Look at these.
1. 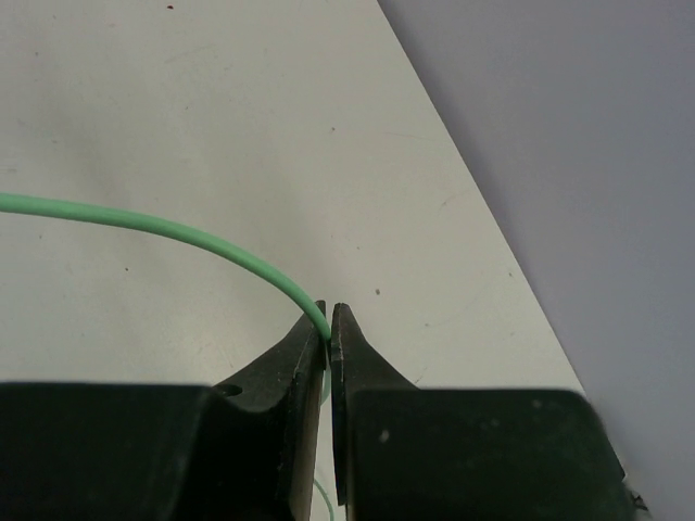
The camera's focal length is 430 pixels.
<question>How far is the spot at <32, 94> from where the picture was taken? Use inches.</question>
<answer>roughly 15.8 inches</answer>
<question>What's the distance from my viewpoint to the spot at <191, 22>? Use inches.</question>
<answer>roughly 19.0 inches</answer>
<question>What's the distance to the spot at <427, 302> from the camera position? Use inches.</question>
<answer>roughly 20.2 inches</answer>
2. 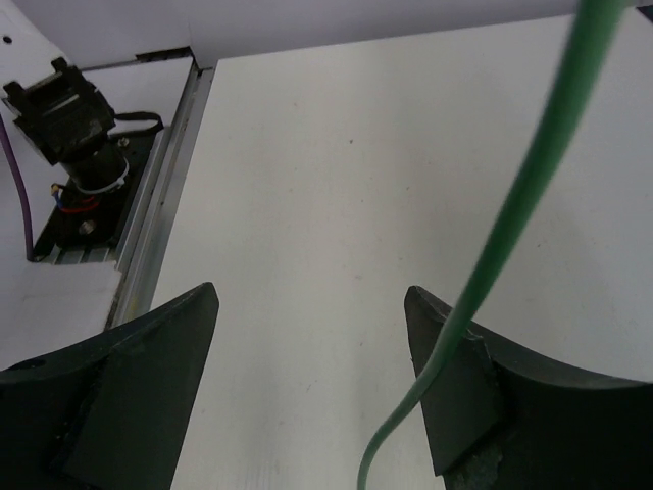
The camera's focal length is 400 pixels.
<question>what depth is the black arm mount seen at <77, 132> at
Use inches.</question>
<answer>roughly 15.8 inches</answer>
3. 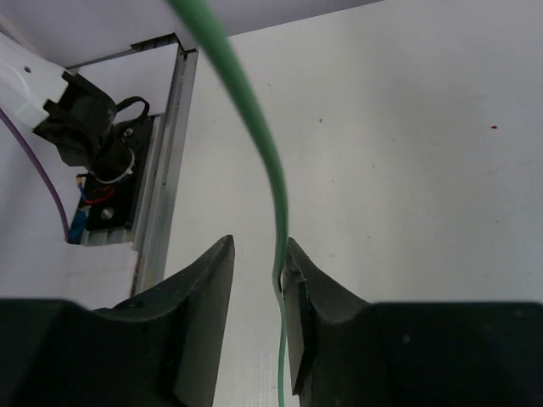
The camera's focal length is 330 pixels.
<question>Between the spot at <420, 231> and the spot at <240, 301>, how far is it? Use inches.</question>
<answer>roughly 8.2 inches</answer>
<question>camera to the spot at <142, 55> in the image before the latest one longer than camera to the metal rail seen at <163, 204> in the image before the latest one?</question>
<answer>yes</answer>
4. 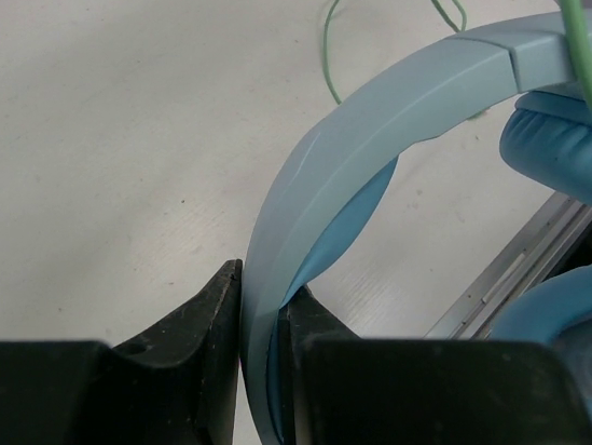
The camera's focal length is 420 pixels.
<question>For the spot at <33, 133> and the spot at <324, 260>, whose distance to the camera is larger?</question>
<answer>the spot at <33, 133></answer>
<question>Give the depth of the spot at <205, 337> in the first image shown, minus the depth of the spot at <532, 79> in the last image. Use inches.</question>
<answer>12.6 inches</answer>
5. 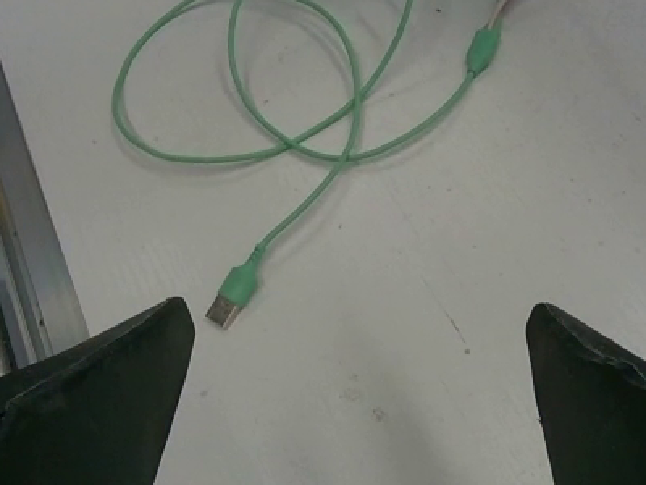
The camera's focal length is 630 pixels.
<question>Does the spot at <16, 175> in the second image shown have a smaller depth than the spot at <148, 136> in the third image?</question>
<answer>yes</answer>
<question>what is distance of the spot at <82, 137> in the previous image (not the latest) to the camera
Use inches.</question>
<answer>roughly 14.9 inches</answer>
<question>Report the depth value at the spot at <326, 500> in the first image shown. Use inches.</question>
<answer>roughly 2.9 inches</answer>
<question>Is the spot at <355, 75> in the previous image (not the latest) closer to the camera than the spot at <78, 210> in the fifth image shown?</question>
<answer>no</answer>
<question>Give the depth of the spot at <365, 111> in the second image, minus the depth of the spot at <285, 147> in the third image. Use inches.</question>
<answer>2.9 inches</answer>
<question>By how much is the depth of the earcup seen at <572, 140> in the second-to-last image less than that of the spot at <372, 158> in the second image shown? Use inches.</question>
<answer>14.2 inches</answer>
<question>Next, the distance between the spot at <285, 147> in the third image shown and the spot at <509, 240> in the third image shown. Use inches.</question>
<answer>roughly 10.9 inches</answer>
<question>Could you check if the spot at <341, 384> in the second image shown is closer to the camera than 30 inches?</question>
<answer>yes</answer>
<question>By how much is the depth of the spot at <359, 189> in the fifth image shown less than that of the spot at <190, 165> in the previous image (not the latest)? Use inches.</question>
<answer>2.7 inches</answer>
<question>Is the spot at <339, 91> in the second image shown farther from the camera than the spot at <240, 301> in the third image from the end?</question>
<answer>yes</answer>
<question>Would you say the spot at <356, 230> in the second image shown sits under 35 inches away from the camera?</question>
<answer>yes</answer>
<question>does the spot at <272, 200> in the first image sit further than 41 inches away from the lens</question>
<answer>no</answer>
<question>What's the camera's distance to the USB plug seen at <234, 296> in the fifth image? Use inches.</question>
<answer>roughly 12.2 inches</answer>
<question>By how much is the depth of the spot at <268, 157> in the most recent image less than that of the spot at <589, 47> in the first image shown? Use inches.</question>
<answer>2.6 inches</answer>
